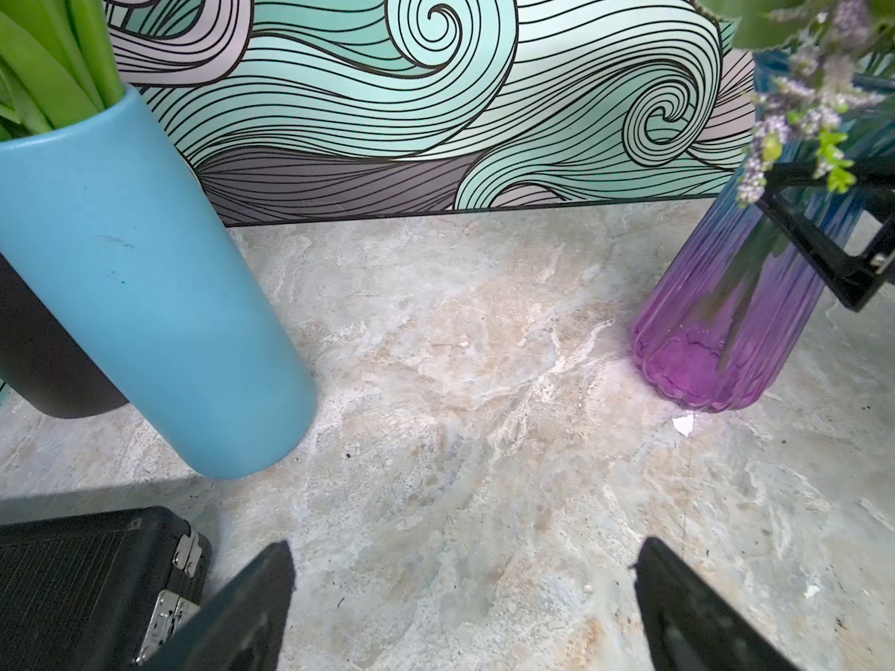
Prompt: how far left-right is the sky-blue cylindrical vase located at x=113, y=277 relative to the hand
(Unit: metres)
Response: It's 0.150 metres to the left.

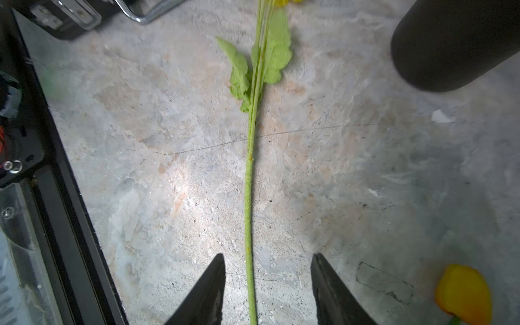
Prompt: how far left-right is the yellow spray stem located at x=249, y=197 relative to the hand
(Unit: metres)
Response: It's 0.017 metres to the left.

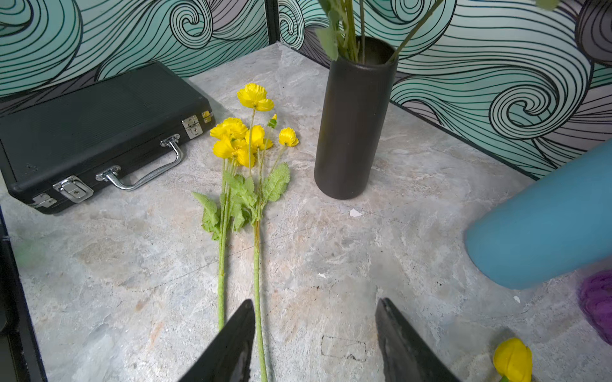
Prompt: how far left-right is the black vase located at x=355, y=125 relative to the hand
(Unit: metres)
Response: It's 0.053 metres to the right.

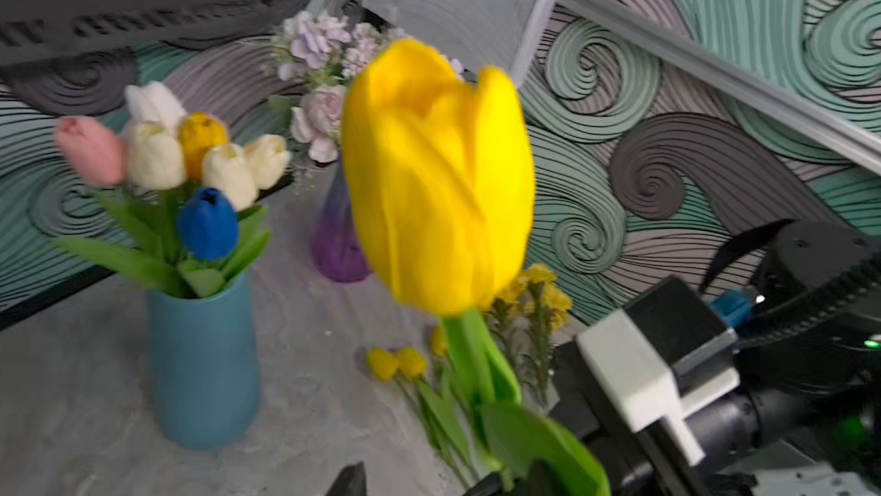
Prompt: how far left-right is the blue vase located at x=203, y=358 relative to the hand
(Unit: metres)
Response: It's 0.198 metres to the left.

